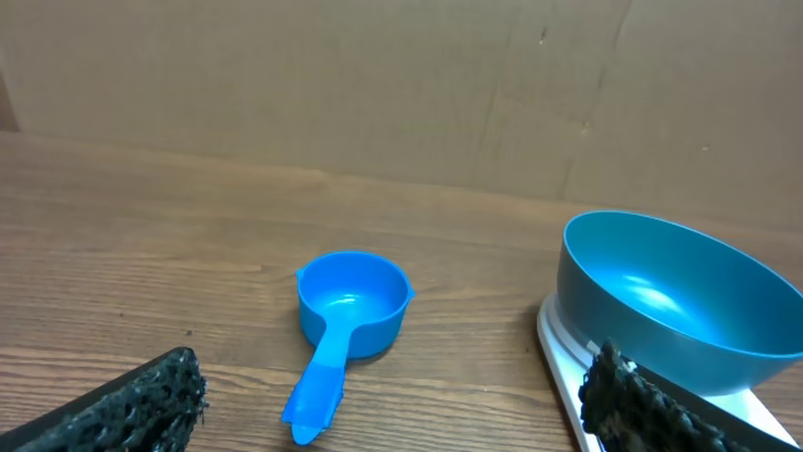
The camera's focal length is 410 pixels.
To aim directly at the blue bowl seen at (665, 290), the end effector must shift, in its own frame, down.
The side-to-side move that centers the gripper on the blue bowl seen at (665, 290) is 23.9 cm to the right.
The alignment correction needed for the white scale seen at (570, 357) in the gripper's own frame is 13.0 cm to the right and 15.6 cm down.
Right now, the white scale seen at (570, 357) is 26.3 cm from the gripper tips.
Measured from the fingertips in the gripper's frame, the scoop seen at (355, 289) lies 4.2 cm to the left, 13.6 cm down and 22.9 cm forward.
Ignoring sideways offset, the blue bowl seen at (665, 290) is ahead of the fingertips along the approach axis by 23.5 cm.
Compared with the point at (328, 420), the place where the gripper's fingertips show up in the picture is higher.
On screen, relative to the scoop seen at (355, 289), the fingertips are lower.
